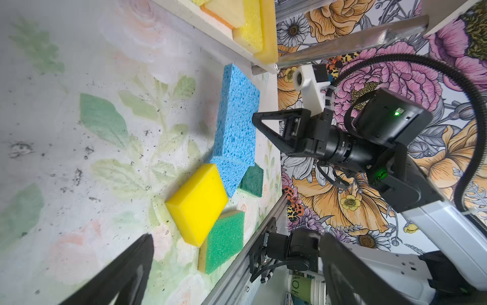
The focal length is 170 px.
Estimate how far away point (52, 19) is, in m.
0.129
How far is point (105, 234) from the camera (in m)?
0.155
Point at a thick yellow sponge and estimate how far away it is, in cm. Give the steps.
Pixel: (198, 201)
Edges: (178, 229), (222, 183)
Size in the image = sqrt((222 - 178)^2 + (229 - 183)^2) = 64 px
Real size ≈ 8.6 cm
Distance from the camera = focal length * real size / size in the image = 170 * 8.6 / 64 = 22.8 cm
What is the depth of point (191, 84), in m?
0.257
